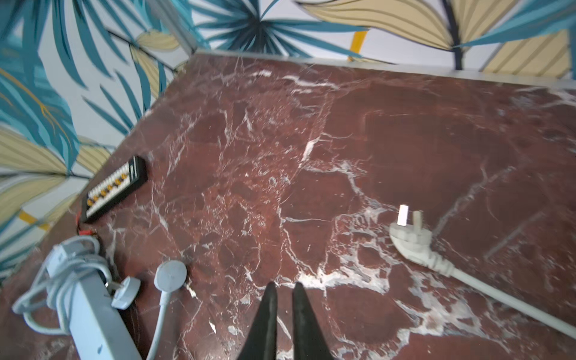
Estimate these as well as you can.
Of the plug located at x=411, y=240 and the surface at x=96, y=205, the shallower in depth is the plug located at x=411, y=240.
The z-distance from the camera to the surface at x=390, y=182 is twenty-four centimetres.
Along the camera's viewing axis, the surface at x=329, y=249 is twenty-three centimetres out.
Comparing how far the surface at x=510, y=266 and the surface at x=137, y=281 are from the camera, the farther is the surface at x=137, y=281.
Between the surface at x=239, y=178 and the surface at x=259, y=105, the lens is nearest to the surface at x=239, y=178.
